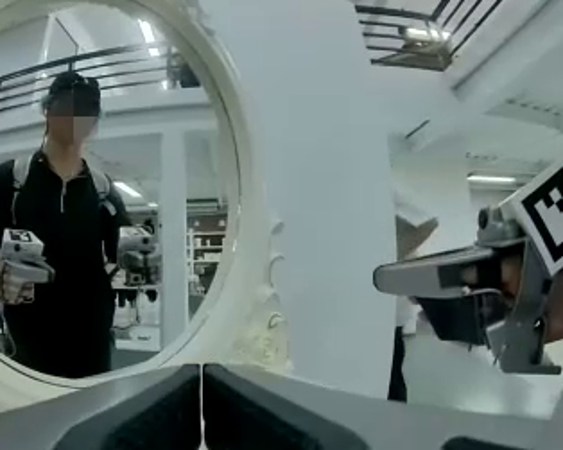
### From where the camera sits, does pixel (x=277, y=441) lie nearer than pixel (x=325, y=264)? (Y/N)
Y.

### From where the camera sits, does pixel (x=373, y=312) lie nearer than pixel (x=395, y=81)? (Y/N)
Y.

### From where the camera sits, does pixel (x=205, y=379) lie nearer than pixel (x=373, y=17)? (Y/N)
Y.

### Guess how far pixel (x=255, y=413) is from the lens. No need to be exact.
7 cm.

